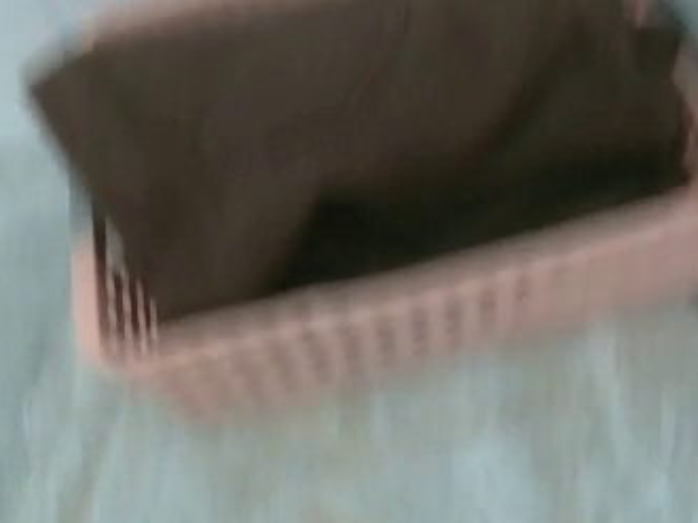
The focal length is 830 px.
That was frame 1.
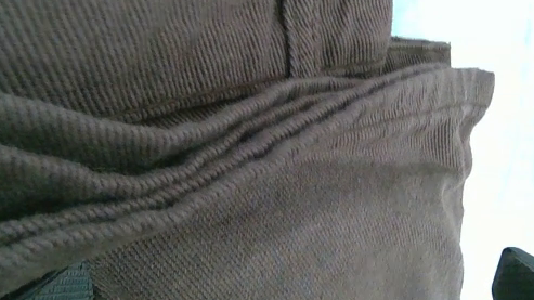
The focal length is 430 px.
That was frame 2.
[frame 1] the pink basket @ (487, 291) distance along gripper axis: 0.212 meters.
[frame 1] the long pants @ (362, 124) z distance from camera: 0.345 meters.
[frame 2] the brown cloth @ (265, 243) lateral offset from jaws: Left 0.007 meters.
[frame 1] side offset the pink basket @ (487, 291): Right 0.061 meters.
